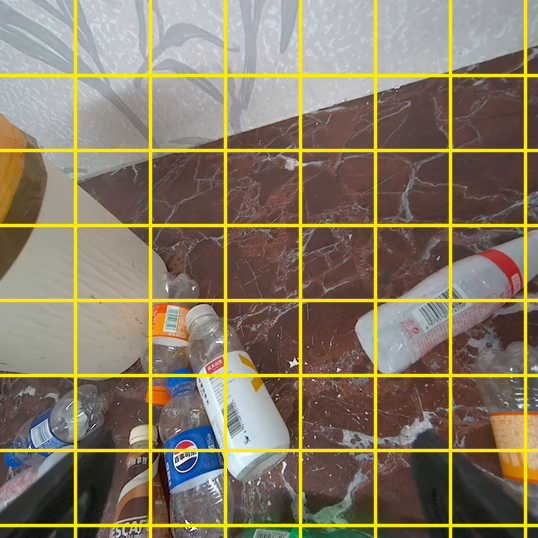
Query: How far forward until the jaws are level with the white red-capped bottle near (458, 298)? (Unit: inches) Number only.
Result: 6.4
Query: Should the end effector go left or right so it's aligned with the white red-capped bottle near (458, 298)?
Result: right
